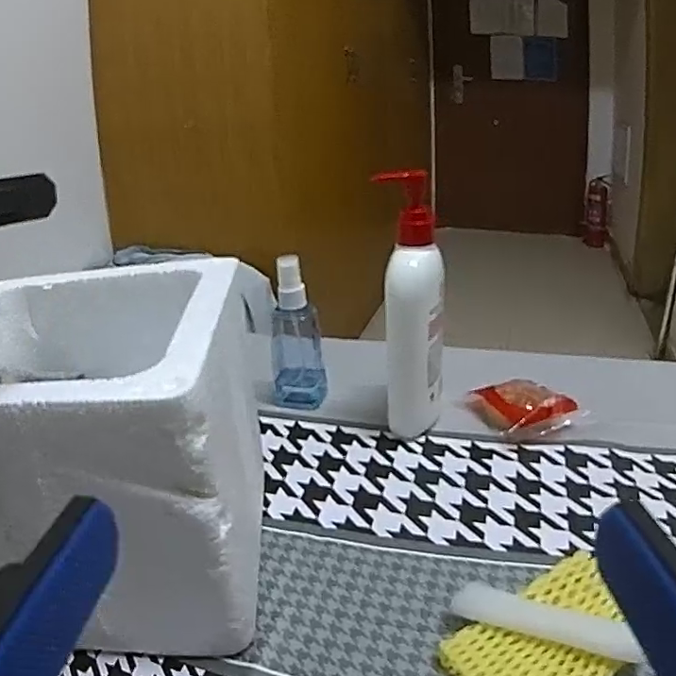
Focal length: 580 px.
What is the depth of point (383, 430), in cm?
45.9
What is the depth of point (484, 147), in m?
3.696
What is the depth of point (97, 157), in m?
1.586
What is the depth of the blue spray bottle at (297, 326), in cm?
50.5
